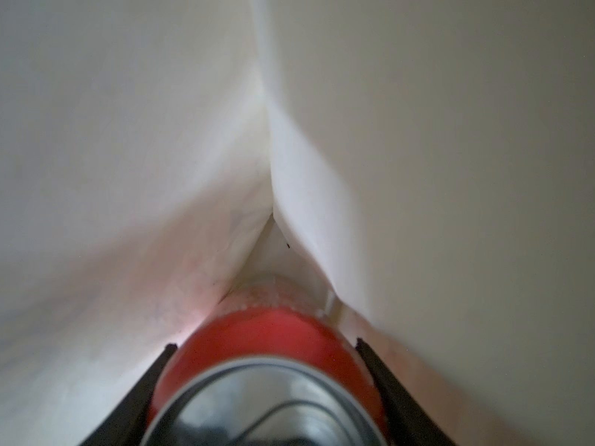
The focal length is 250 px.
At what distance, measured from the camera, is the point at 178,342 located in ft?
0.415

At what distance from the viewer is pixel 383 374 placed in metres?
0.078

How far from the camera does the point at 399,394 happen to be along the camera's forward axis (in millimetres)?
72

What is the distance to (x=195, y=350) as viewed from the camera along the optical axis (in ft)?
0.202

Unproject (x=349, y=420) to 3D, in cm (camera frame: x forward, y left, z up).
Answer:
(6.3, -1.2, -4.5)

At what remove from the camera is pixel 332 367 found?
0.065 metres

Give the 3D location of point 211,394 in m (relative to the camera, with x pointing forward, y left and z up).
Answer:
(0.056, 0.020, -0.037)

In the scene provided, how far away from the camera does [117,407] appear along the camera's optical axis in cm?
5.9

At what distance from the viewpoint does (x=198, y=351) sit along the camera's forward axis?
0.061 metres

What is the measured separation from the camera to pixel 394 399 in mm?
70

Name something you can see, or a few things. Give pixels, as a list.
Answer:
- red drink can (268, 347)
- cream canvas tote (75, 154)
